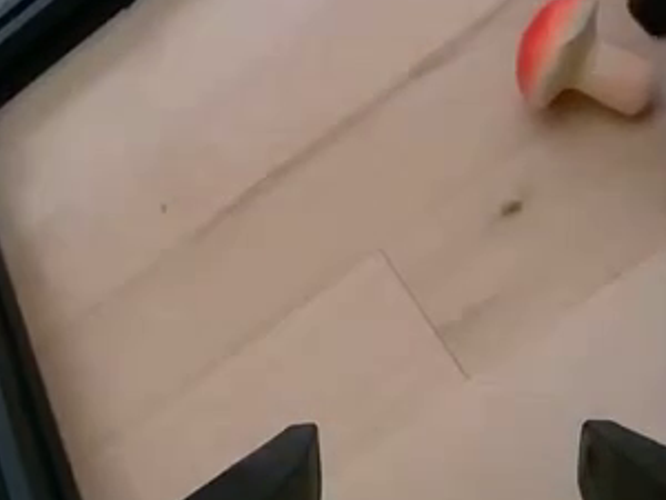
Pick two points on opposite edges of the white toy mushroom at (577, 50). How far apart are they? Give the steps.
Physical size ≈ 3.1 cm
Edge pixels: (520, 47), (638, 55)
Size in pixels = sqrt((638 - 520)^2 + (55 - 47)^2) = 118 px
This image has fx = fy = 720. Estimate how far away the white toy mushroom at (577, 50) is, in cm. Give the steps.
Distance = focal length * physical size / size in pixels = 720 * 3.1 / 118 = 18.9 cm
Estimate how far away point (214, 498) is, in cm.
7.9
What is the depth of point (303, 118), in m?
0.231
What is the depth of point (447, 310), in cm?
19.1
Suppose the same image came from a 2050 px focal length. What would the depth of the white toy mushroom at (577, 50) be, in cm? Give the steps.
Distance = focal length * physical size / size in pixels = 2050 * 3.1 / 118 = 53.9 cm
